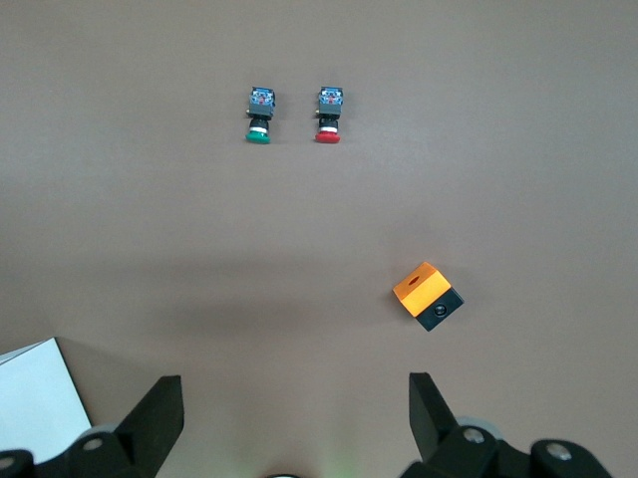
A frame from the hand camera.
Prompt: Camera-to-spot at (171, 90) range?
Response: It's about 61.0 cm away.

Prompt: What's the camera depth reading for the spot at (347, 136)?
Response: It's about 61.4 cm away.

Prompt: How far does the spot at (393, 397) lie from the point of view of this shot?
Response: Close to 67.0 cm.

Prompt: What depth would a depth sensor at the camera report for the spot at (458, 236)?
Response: That's 63.1 cm.

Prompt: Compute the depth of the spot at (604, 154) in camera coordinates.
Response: Its depth is about 60.9 cm.

